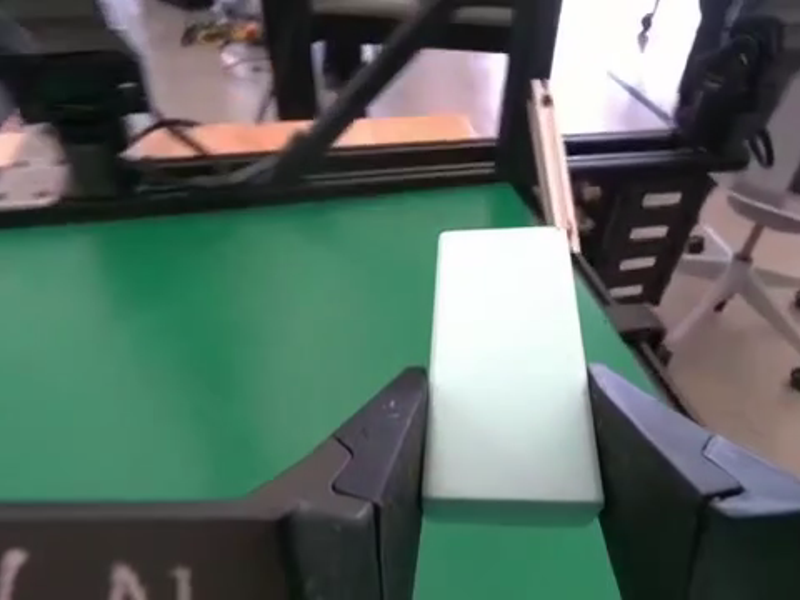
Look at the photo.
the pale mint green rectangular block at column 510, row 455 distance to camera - 4 in
